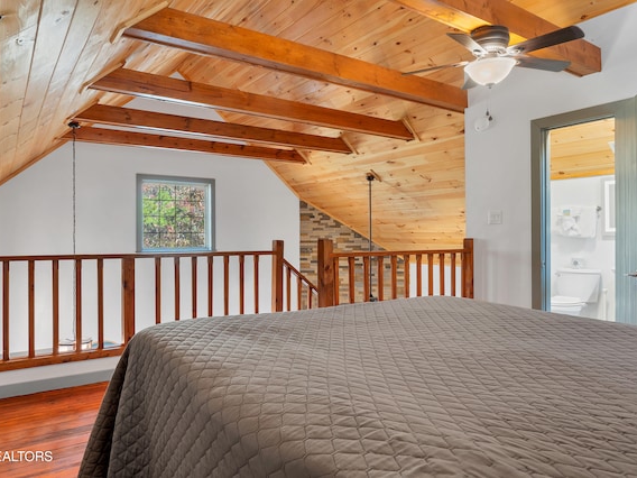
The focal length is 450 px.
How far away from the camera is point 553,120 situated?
3.27 meters

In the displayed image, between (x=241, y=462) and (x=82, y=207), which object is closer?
(x=241, y=462)

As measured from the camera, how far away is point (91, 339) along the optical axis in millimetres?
5079

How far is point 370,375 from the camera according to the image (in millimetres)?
1007

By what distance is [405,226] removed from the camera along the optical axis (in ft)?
21.9

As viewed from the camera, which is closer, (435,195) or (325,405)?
(325,405)

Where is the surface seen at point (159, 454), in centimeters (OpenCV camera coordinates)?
(-40, 54, 113)

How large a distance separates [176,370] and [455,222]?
510 centimetres

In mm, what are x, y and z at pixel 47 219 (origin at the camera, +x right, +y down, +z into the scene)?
(-3106, -225, 5161)

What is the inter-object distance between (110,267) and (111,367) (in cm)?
230

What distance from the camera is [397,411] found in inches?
31.5

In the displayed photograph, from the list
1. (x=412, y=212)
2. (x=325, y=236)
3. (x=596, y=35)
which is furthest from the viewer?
(x=325, y=236)

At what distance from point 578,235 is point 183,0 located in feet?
14.5

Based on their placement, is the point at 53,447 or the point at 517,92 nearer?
the point at 53,447

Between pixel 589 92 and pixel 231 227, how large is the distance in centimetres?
459

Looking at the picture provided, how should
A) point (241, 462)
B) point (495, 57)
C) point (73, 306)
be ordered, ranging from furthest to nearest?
1. point (73, 306)
2. point (495, 57)
3. point (241, 462)

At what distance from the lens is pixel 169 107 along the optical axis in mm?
5757

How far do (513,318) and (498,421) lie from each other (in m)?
0.91

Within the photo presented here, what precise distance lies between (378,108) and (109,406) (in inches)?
163

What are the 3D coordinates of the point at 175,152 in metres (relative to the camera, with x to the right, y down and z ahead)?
(-1.88, -1.14, 5.95)

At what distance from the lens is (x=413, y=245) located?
23.0 feet

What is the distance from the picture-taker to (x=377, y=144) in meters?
5.44

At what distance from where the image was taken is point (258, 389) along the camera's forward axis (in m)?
0.91
